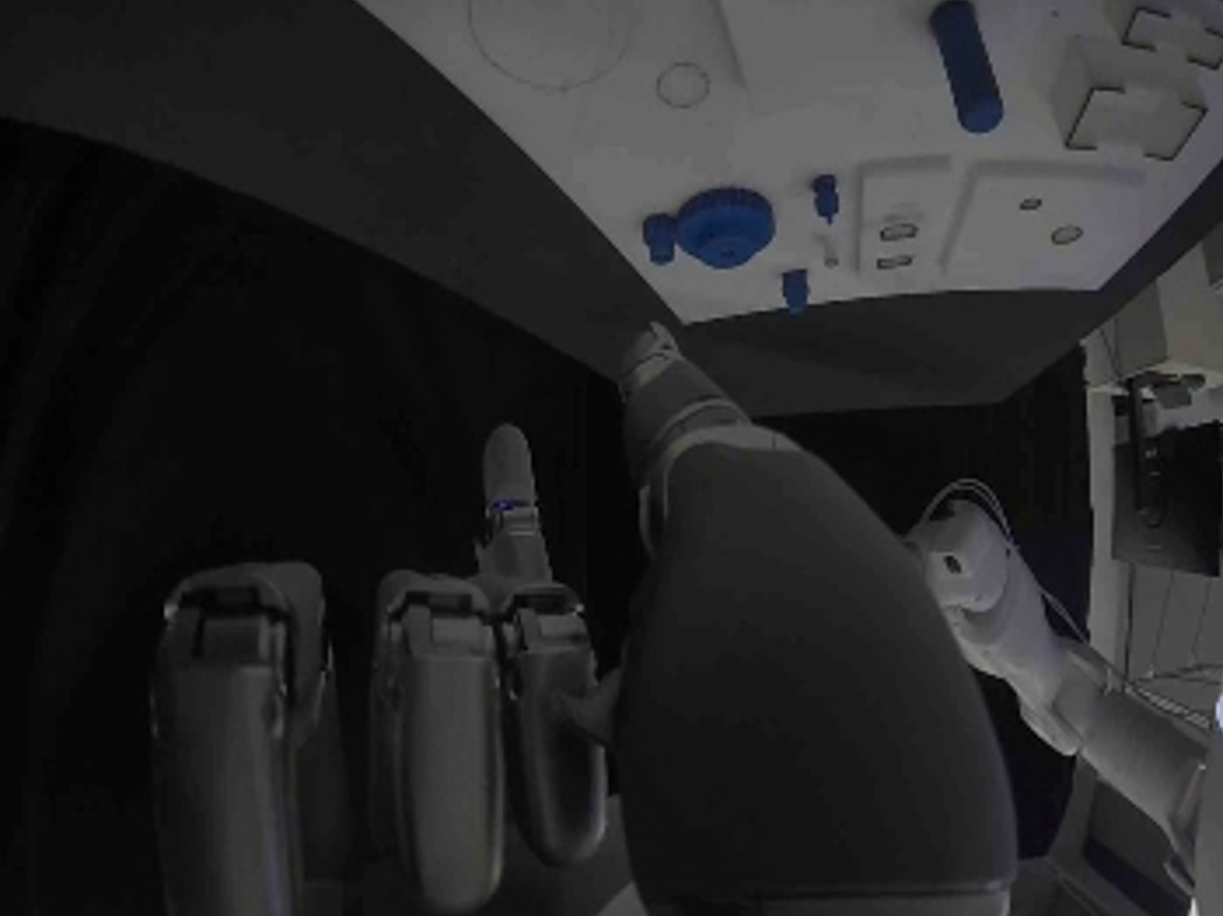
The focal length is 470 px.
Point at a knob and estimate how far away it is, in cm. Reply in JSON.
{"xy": [714, 229], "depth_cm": 24.7}
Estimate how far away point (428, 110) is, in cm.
17.4
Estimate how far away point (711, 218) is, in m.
0.24
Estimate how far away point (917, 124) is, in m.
0.16
